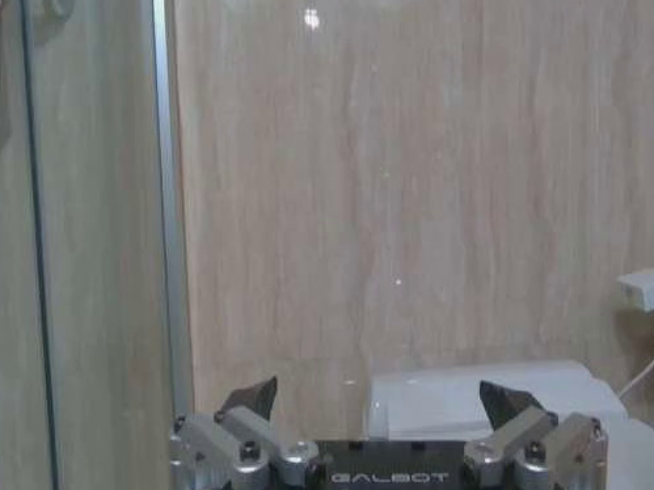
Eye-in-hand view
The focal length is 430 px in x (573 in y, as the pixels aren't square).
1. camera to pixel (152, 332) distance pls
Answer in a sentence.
Measured from the camera, pixel (152, 332) is 86.0 centimetres away.
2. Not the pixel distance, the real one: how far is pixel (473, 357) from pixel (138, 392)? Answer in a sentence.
In the real scene, pixel (473, 357) and pixel (138, 392) are separated by 67.6 centimetres, point to point.
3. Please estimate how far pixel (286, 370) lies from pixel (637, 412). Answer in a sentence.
Measured in 3D, the distance from pixel (286, 370) to pixel (637, 412) is 78.9 centimetres.
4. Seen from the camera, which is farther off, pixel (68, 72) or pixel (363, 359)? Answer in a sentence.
Between pixel (68, 72) and pixel (363, 359), the more distant from the lens is pixel (363, 359).
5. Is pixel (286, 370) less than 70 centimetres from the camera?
nope
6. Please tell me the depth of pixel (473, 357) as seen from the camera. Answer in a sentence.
The distance from the camera to pixel (473, 357) is 91.3 centimetres.
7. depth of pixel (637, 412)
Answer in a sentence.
The z-distance from the camera to pixel (637, 412) is 89.6 centimetres.
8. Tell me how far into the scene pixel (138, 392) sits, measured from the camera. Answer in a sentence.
The distance from the camera to pixel (138, 392) comes out to 81.5 centimetres.
